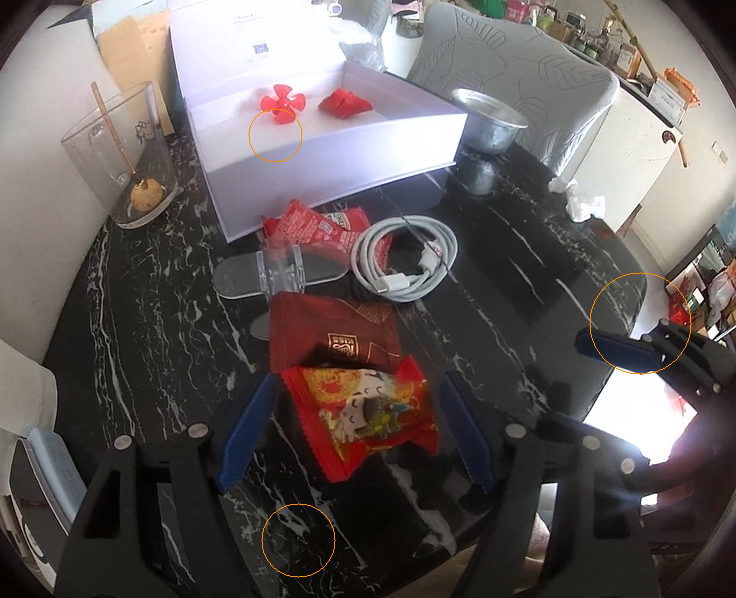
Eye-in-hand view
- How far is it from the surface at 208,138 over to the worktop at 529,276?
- 0.353 m
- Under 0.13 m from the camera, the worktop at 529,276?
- no
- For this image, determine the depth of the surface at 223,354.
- 0.142 m
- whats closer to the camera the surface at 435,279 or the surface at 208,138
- the surface at 435,279
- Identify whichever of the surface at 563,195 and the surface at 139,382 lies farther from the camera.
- the surface at 563,195
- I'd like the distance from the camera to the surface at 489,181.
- 0.244 m
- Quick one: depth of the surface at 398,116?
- 0.277 m
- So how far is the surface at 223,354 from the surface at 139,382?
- 0.062 m
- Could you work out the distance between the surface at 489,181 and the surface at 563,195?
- 0.116 m
